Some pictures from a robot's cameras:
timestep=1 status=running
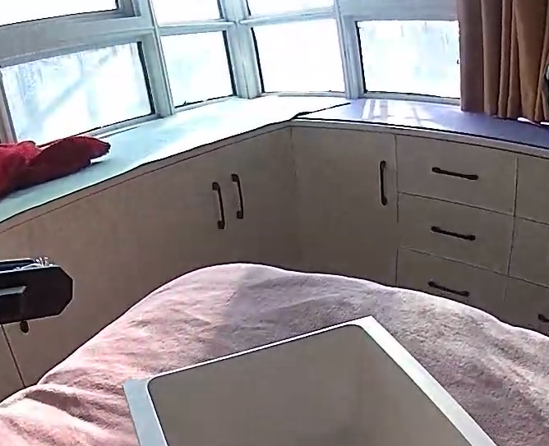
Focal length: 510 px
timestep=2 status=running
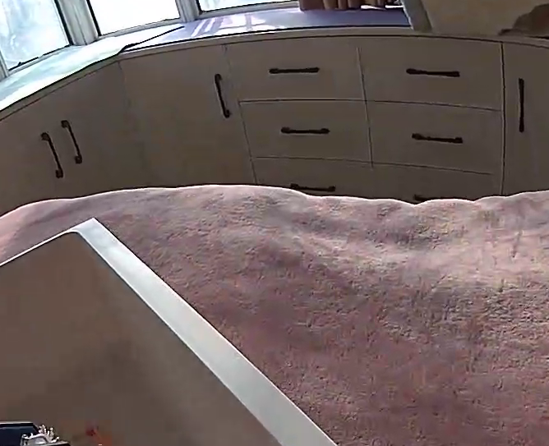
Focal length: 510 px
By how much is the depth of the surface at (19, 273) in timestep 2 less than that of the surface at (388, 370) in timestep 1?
0.05 metres
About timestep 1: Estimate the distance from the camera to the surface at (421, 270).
1.49 metres
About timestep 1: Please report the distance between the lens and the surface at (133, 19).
1.80 metres
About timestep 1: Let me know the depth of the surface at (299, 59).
2.22 metres
